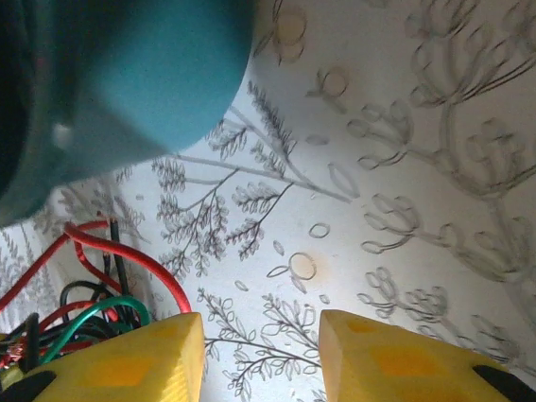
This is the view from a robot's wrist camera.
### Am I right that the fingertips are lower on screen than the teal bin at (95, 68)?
Yes.

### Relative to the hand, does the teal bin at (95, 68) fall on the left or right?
From what I can see, left.

